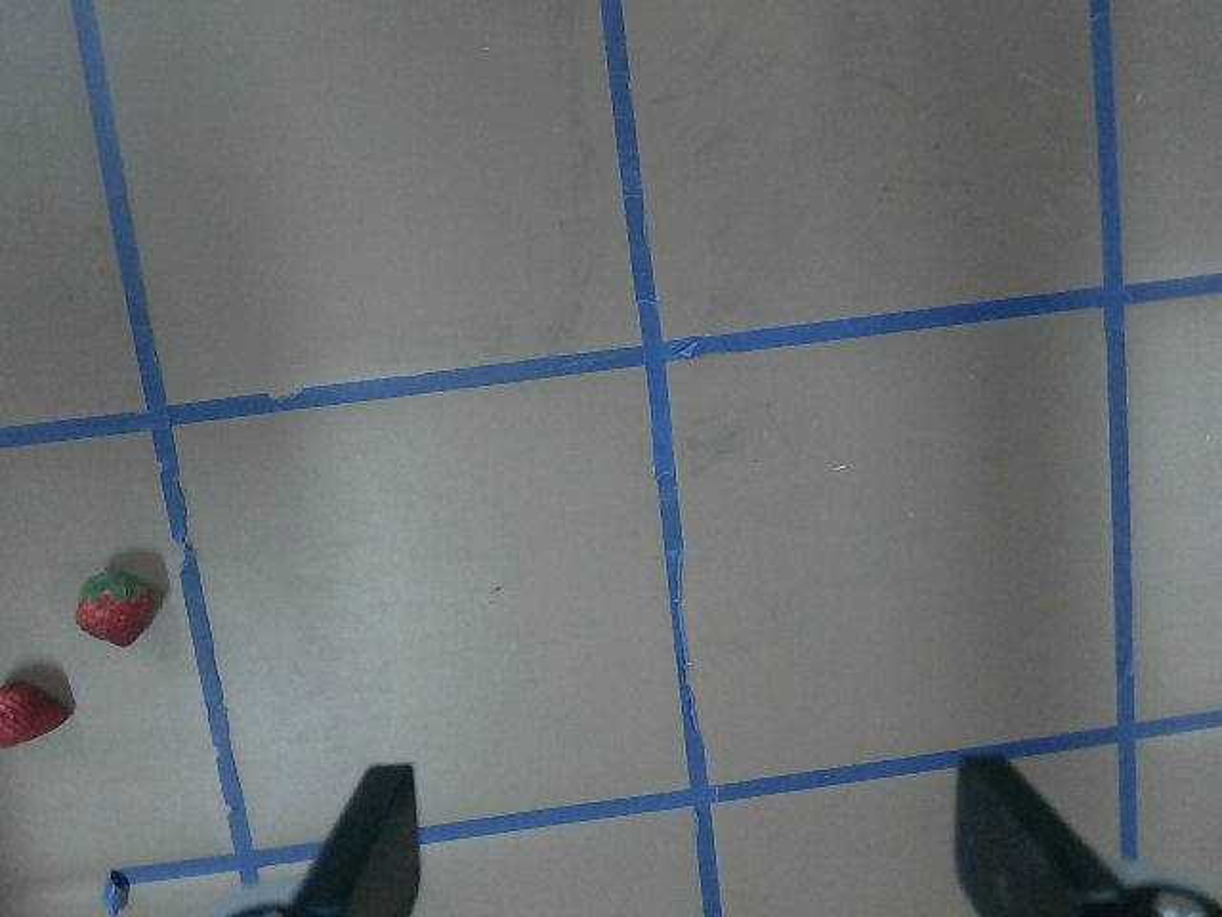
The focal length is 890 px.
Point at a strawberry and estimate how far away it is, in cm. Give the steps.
Location: (117, 610)
Endpoints: (103, 638), (129, 574)
Size in pixels = sqrt((129 - 103)**2 + (638 - 574)**2) = 69 px
Physical size ~ 3.1 cm
Depth = focal length * physical size / size in pixels = 890 * 3.1 / 69 = 40.0 cm
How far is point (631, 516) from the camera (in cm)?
45.0
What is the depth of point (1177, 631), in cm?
47.5
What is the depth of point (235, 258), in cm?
42.1
